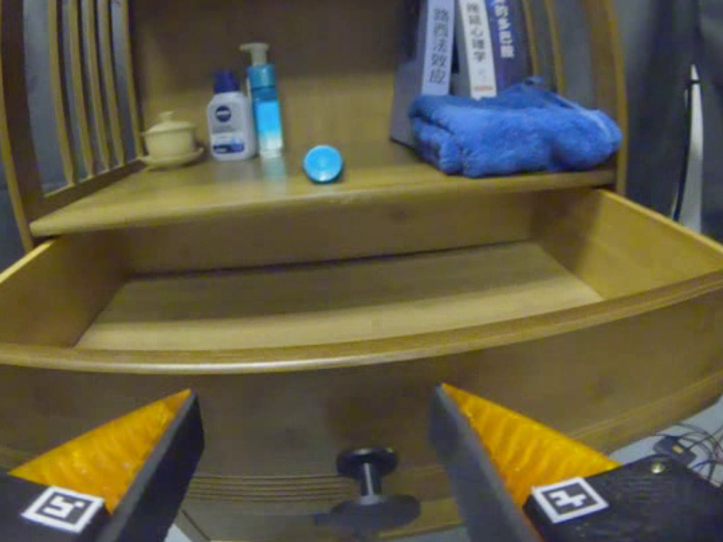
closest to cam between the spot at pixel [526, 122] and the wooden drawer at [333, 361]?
The wooden drawer at [333, 361].

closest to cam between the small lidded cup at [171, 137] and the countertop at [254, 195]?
The countertop.

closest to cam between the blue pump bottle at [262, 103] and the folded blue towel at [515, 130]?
The folded blue towel.

